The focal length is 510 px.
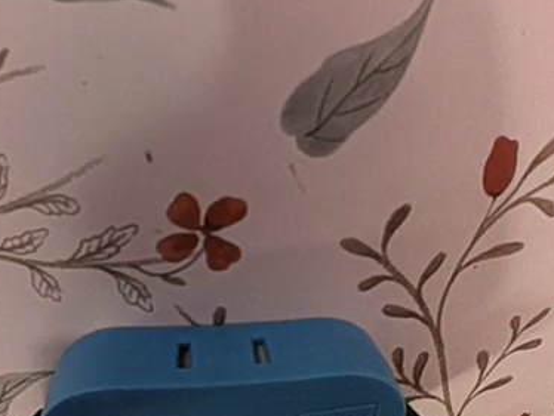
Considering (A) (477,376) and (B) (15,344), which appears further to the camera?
(A) (477,376)

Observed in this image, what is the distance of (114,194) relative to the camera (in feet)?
0.25

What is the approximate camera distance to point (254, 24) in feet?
0.23

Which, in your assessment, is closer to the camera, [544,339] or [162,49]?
[162,49]

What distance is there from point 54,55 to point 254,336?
0.06m

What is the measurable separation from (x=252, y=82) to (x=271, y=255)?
0.03 m

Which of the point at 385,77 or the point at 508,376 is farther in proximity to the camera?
the point at 508,376

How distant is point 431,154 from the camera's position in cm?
8.3

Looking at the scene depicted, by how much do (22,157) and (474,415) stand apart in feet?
0.38

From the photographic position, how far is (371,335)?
0.314 feet

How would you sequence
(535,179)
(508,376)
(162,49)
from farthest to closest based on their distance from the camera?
(508,376) → (535,179) → (162,49)

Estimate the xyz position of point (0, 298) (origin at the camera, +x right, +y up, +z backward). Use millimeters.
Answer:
(-48, -17, -79)

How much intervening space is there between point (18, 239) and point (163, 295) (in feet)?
0.09

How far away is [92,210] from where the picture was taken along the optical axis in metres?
0.08

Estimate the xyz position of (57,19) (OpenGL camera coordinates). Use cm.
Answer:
(-3.1, 2.7, -6.4)

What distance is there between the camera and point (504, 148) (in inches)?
3.36

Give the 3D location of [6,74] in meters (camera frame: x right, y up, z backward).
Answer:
(-0.040, 0.020, -0.066)

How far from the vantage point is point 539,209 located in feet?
0.30

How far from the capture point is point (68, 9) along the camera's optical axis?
0.06 meters

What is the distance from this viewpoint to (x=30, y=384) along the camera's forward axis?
8.8 cm

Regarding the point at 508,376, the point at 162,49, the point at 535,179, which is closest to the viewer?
the point at 162,49

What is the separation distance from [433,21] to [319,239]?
4.0cm

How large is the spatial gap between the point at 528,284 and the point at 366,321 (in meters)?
0.04
